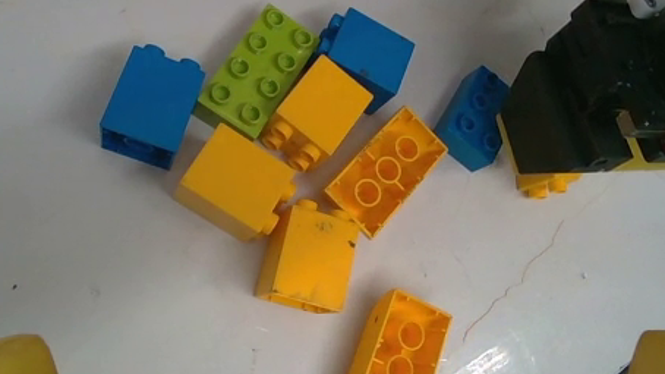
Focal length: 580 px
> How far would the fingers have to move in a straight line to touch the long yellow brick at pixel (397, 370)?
around 6.8 in
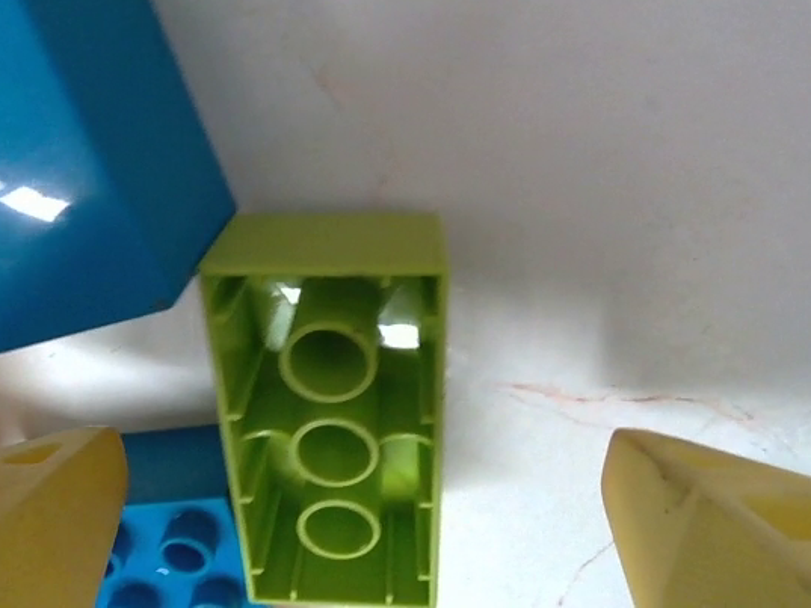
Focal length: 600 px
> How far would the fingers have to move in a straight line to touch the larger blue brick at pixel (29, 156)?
around 2.6 in
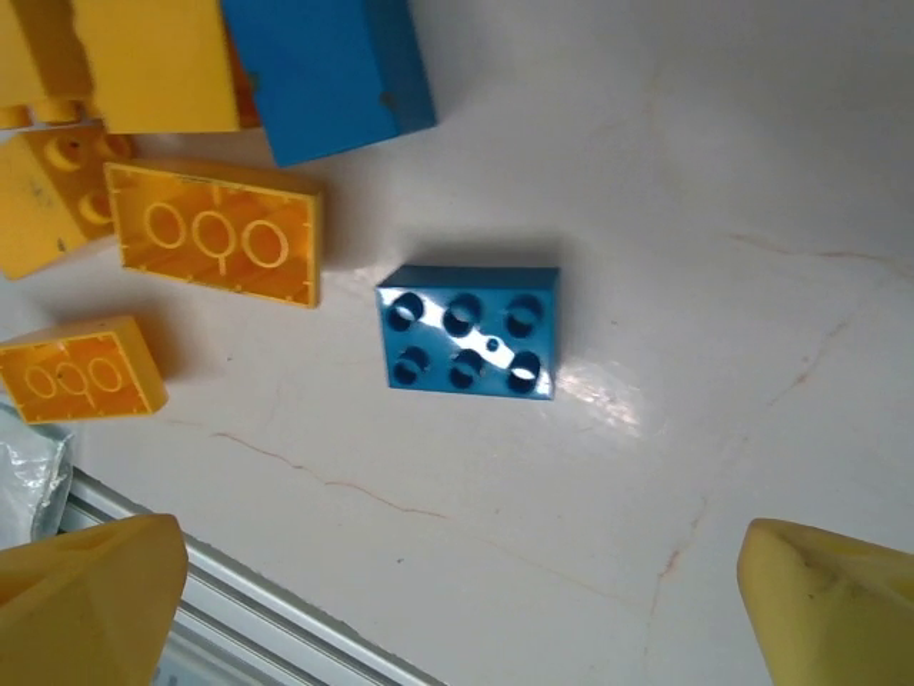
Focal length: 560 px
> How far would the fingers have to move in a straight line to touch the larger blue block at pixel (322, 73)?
around 3.9 in
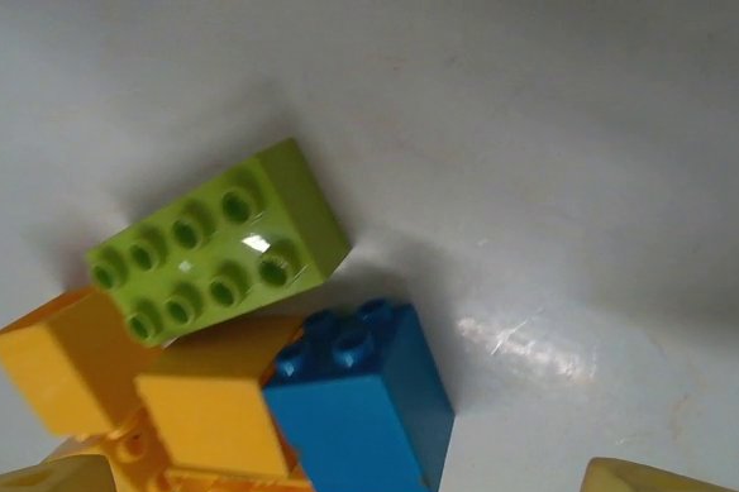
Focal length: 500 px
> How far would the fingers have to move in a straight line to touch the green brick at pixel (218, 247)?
around 2.3 in
